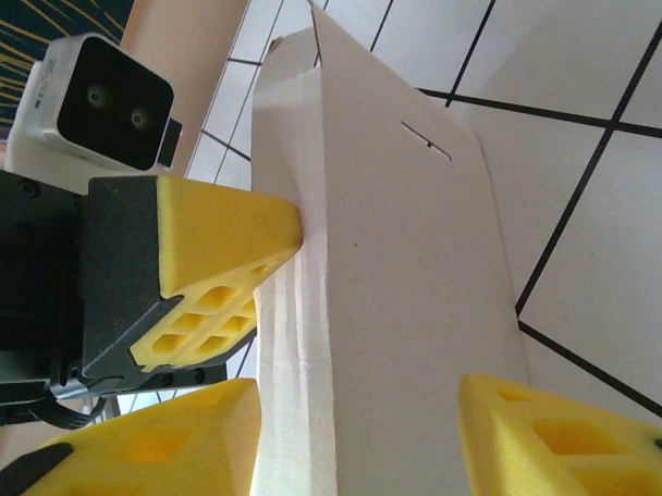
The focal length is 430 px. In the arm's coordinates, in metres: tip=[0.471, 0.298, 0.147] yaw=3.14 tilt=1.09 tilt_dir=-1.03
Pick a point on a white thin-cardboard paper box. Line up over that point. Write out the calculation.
White thin-cardboard paper box: at (390, 305)
Spot straight below the gripper: (583, 403)
Gap right in the image ≈ -0.011 m
Gap up in the image ≈ 0.027 m
Image right, in the arm's axes = (cos(yaw), sin(yaw)) = (cos(3.14), sin(3.14)) = (-1.000, 0.002)
Image up, in the arm's axes = (-sin(yaw), cos(yaw)) = (-0.002, -1.000)
Move = gap right × image right + gap up × image up = -0.011 × (-1.000, 0.002) + 0.027 × (-0.002, -1.000) = (0.011, -0.027) m
Target = tip + move = (0.471, 0.298) + (0.011, -0.027) = (0.482, 0.271) m
Length of the move = √(0.011² + (-0.027)²) = 0.029 m
Lined up before moving (within 0.02 m)? 0.029 ≥ 0.02, so no
